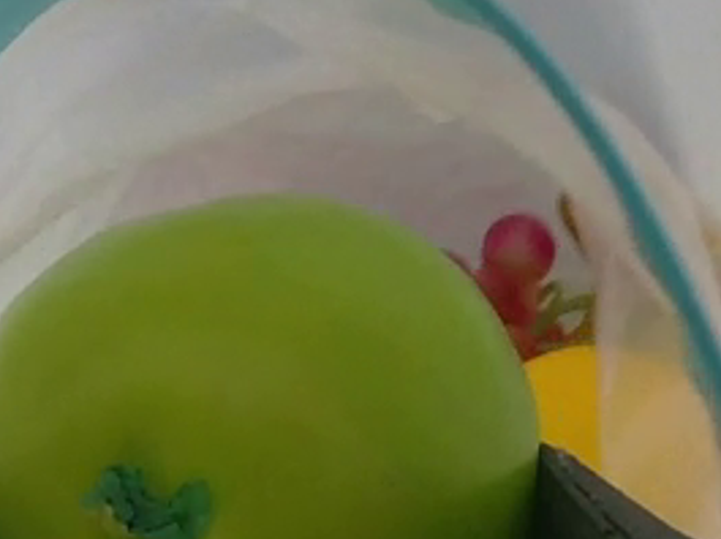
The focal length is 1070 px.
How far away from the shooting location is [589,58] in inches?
11.79

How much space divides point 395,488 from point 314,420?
1.2cm

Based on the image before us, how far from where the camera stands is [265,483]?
114 millimetres

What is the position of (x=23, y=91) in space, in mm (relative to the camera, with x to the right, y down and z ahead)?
(-109, -58, 341)

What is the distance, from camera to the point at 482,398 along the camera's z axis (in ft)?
0.423

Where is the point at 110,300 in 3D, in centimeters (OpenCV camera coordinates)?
(-2.9, 0.3, 12.1)

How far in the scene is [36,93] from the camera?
0.341 meters

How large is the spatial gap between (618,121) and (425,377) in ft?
0.636

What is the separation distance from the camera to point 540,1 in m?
0.301

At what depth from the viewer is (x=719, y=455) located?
0.999 ft

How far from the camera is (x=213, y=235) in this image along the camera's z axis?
131mm

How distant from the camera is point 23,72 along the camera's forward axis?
0.342 m

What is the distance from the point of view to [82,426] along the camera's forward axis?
11.6 centimetres

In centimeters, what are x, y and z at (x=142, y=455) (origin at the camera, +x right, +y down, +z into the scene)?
(-2.4, 2.0, 11.4)
